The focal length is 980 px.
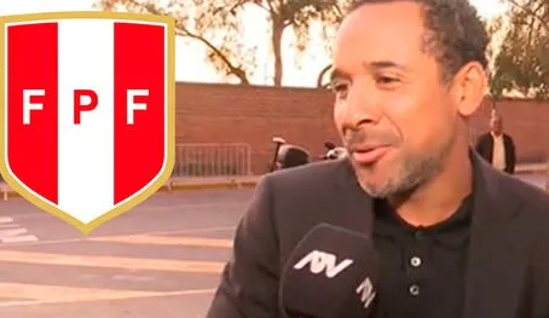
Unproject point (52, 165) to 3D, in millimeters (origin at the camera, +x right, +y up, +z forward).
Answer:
(-3426, -95, 15259)

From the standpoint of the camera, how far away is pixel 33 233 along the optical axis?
11650 mm

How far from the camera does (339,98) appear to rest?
1664mm

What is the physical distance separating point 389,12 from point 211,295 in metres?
6.47

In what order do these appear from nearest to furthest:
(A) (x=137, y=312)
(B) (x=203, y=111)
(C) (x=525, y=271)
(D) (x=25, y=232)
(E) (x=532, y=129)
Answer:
(C) (x=525, y=271), (A) (x=137, y=312), (D) (x=25, y=232), (B) (x=203, y=111), (E) (x=532, y=129)

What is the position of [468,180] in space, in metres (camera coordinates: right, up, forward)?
(0.36, -0.04, 1.79)

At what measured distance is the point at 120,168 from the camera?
51.9 feet

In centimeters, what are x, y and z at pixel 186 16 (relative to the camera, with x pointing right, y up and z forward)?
(-202, 330, 2280)

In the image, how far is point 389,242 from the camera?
1.73m

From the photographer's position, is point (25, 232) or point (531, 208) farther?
point (25, 232)

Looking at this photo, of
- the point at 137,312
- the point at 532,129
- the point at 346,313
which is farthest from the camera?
the point at 532,129

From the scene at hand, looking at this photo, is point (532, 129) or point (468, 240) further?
point (532, 129)

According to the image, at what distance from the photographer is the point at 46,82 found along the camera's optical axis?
1705cm

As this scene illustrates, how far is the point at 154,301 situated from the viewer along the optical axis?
7.62m

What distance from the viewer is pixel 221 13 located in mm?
22765

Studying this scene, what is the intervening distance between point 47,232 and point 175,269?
10.5ft

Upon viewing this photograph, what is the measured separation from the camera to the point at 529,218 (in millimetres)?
1712

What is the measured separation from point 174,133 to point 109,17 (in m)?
2.72

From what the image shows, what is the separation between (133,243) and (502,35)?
558 cm

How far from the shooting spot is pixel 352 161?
5.50ft

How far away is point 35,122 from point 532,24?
8341mm

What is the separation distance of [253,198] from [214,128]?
768 inches

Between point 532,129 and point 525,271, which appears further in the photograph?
point 532,129
